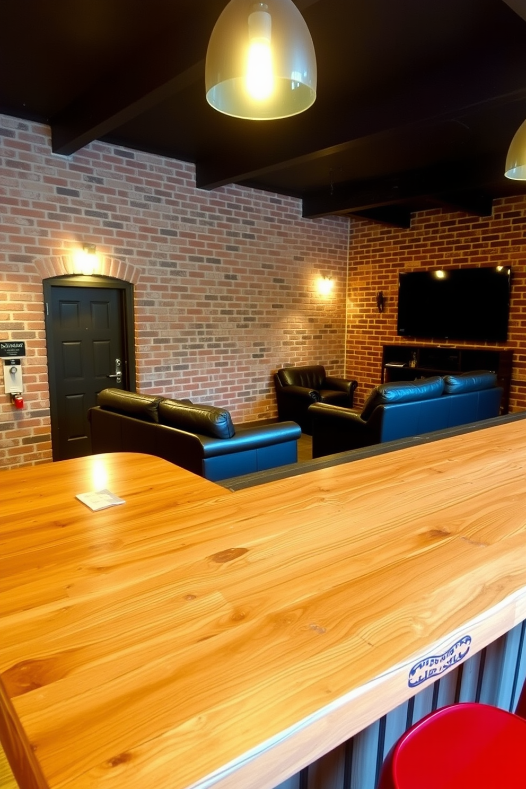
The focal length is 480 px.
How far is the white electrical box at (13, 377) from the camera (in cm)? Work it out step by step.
Endpoints: (11, 359), (13, 395)
Physical span ≈ 29.7 cm
Apparent span = √((13 - 11)² + (395 - 359)²) = 36 px
Depth = focal length · physical span / apparent span = 480 · 29.7 / 36 = 396.0 cm
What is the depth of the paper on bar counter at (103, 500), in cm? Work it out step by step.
Endpoints: (75, 497), (124, 502)
Physical span ≈ 12.5 cm
Apparent span = √((124 - 75)² + (502 - 497)²) = 49 px
Depth = focal length · physical span / apparent span = 480 · 12.5 / 49 = 122.4 cm
